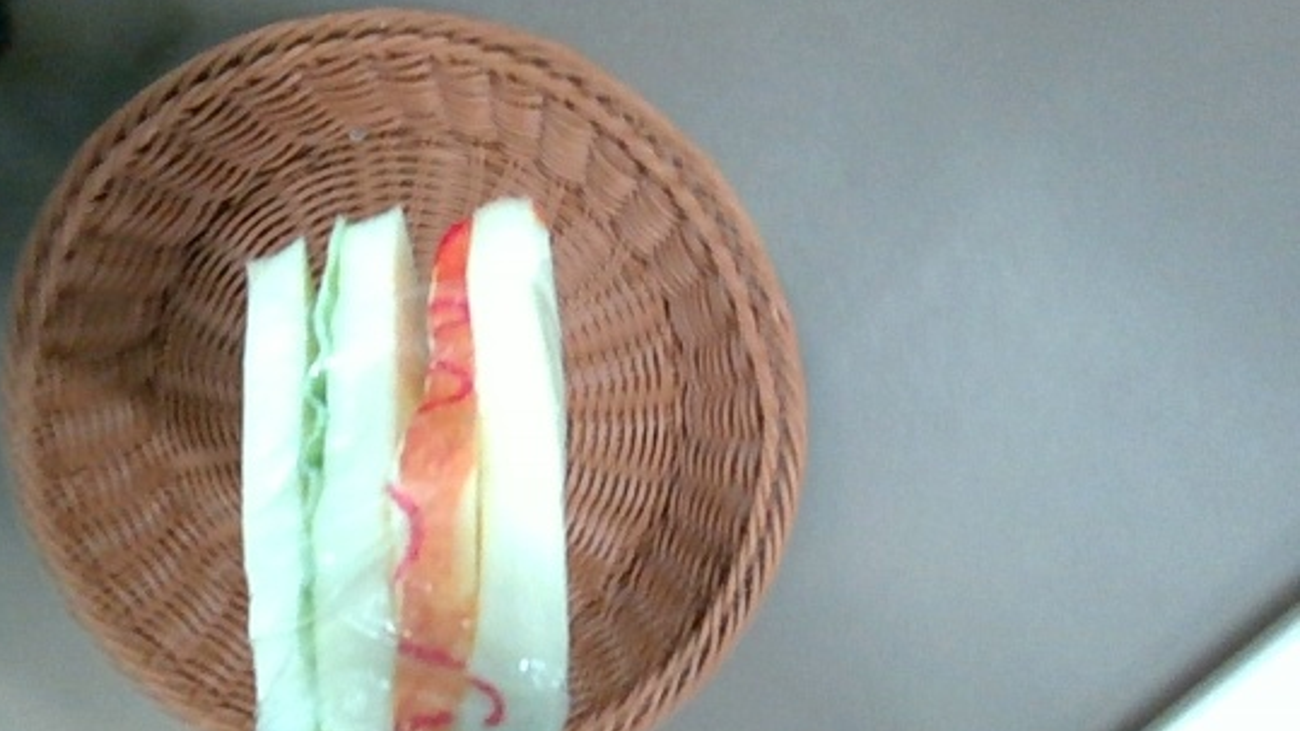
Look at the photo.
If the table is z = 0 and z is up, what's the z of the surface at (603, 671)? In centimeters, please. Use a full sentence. Relative to the table, the height of the surface at (603, 671) is 4.0 cm.
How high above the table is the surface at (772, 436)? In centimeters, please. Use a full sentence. Relative to the table, the height of the surface at (772, 436) is 6.2 cm.
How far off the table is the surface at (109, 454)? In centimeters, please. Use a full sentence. The surface at (109, 454) is 2.9 cm above the table.
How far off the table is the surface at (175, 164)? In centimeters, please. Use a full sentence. Measured up from the table, the surface at (175, 164) is at 4.0 cm.
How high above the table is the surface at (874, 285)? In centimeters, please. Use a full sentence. The surface at (874, 285) is 0.0 cm above the table.
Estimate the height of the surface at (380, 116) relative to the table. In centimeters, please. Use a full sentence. The surface at (380, 116) is 2.0 cm above the table.
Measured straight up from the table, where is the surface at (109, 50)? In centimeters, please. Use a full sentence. Measured up from the table, the surface at (109, 50) is at 0.0 cm.
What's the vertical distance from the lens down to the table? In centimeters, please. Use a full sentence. The camera is 37.5 cm above the table.
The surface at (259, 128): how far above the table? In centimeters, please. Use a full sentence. Measured up from the table, the surface at (259, 128) is at 3.1 cm.
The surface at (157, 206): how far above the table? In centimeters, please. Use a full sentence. Relative to the table, the height of the surface at (157, 206) is 3.2 cm.
